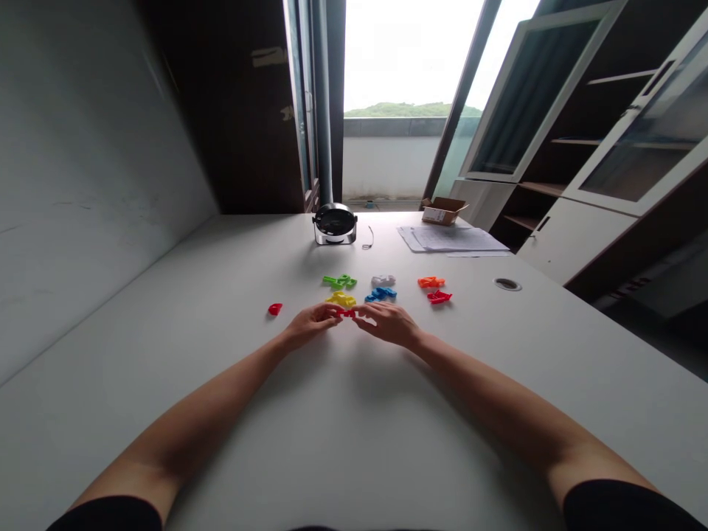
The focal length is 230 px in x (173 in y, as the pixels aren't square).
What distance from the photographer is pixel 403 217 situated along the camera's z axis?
1128mm

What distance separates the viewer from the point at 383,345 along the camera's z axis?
464 mm

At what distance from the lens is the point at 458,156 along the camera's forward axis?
1.966 meters

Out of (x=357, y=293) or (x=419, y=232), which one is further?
(x=419, y=232)

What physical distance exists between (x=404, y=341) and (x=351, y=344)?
11.1 cm

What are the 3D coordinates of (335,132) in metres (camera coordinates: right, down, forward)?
(-0.139, -1.300, 1.674)

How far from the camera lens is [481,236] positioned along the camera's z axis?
37.16 inches

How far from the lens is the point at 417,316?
0.538 m

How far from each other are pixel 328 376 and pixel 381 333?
140 mm

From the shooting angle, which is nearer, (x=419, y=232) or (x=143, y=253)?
(x=143, y=253)

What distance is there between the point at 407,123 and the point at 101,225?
302.2 cm

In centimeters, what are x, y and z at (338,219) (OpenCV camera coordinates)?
(-5.4, -20.0, 75.7)

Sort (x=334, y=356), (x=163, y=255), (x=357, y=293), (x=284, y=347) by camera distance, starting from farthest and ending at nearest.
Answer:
(x=163, y=255), (x=357, y=293), (x=334, y=356), (x=284, y=347)

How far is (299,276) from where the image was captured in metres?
0.699

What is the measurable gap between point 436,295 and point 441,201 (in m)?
0.675

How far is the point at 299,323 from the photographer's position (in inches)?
17.02

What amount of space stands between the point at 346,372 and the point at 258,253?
0.584 m

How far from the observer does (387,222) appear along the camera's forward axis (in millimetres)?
1053

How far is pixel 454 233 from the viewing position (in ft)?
3.139

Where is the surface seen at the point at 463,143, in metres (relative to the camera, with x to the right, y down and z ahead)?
(0.890, -1.337, 1.975)

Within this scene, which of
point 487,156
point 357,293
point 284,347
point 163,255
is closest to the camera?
point 284,347

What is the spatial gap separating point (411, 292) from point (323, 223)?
394 millimetres

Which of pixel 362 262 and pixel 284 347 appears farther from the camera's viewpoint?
pixel 362 262
